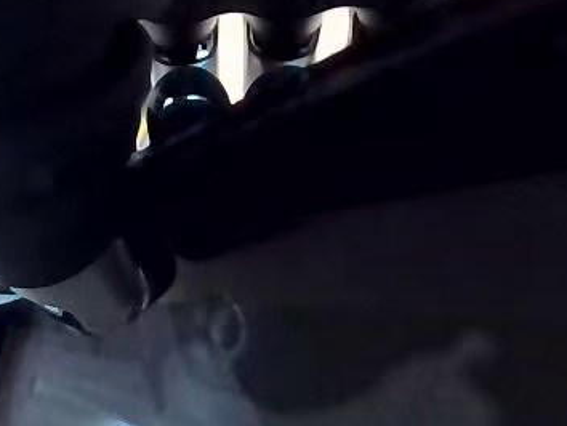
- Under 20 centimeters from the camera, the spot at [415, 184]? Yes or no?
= yes
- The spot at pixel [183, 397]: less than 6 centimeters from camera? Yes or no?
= no
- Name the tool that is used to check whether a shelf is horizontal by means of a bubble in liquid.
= A spirit level
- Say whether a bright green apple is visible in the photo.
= No, there isn't one.
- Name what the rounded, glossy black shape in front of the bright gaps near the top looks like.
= A dark, shiny rounded part; unclear what exactly
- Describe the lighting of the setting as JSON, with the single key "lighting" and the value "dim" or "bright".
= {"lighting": "dim"}
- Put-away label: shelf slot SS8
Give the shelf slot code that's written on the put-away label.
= SS8
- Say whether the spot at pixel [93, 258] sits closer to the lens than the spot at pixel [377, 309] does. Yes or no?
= yes
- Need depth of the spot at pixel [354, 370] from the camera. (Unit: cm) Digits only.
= 10.4
